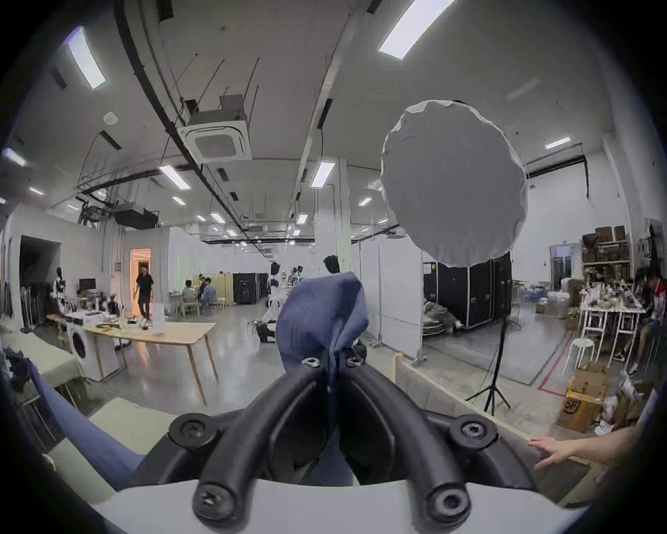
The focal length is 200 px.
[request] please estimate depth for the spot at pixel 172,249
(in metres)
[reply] 5.398 metres
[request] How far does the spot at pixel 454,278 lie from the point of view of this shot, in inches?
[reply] 138.3 inches
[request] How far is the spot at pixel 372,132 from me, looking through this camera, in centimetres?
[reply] 452.3 centimetres
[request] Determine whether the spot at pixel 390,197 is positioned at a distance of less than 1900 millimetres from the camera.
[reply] yes
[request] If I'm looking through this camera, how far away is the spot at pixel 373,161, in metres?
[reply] 5.990 metres
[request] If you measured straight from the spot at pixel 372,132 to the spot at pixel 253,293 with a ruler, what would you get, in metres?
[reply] 7.186 metres
